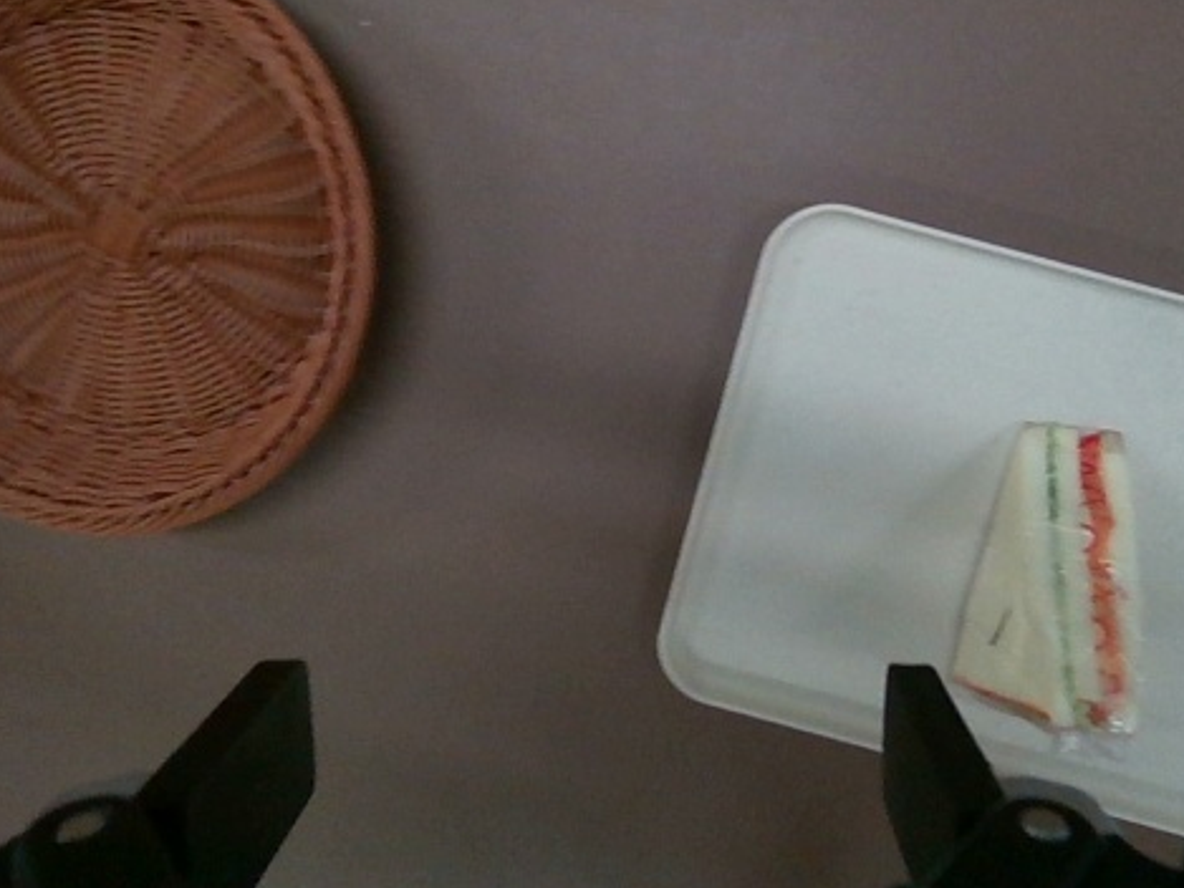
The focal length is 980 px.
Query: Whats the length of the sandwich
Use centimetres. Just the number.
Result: 13.7
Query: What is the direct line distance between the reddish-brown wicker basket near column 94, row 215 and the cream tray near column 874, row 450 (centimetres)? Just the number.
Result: 41.4
